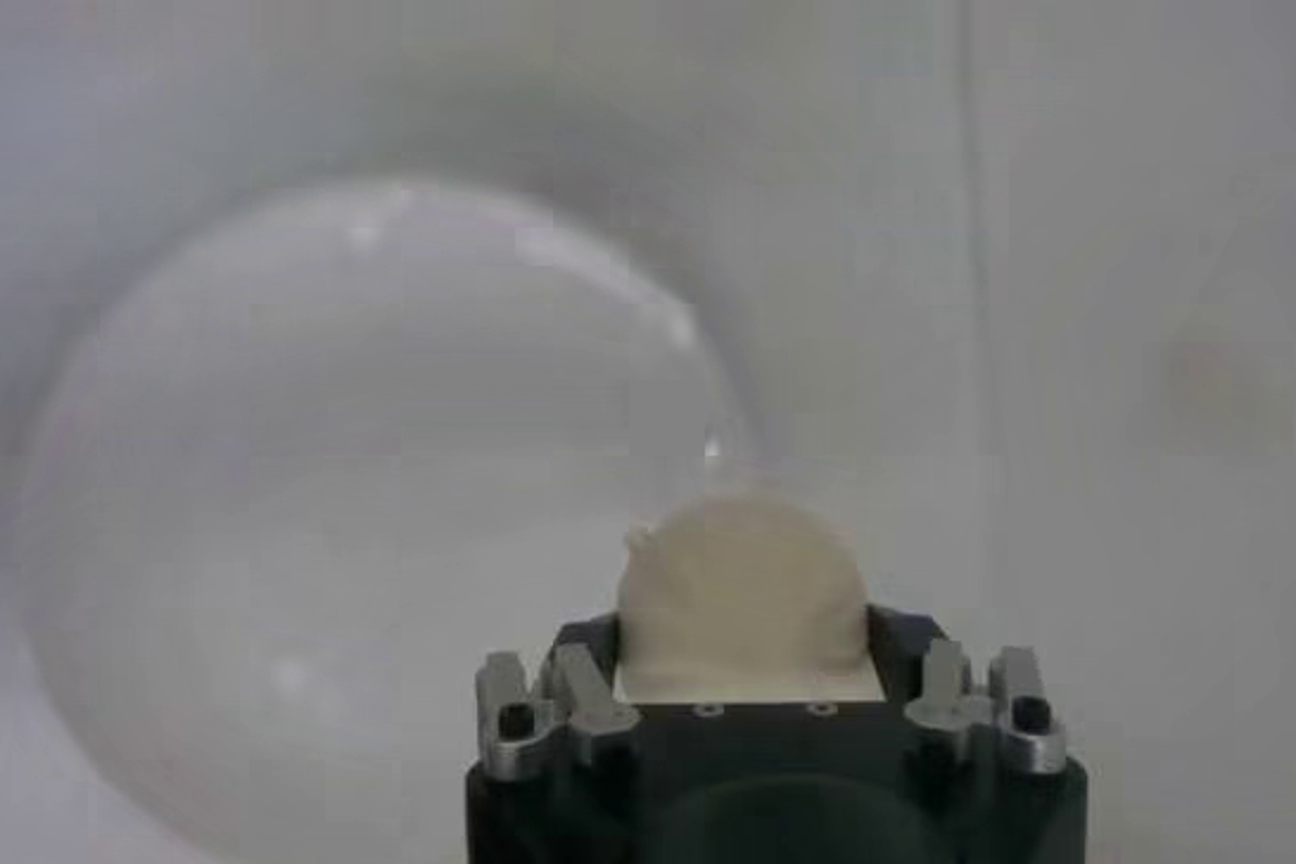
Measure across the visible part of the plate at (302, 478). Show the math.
True size ≈ 30.6 cm
Opposite edges: (143, 800), (536, 204)
Apparent size = √((536 - 143)² + (800 - 204)²) = 714 px
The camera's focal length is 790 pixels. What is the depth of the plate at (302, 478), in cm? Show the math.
Distance from the camera = focal length × true size / apparent size = 790 × 30.6 / 714 = 33.9 cm
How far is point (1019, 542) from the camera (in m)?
0.50
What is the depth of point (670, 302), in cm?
39.9
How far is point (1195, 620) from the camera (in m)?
0.41
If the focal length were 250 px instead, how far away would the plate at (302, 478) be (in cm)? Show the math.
Distance from the camera = focal length × true size / apparent size = 250 × 30.6 / 714 = 10.7 cm
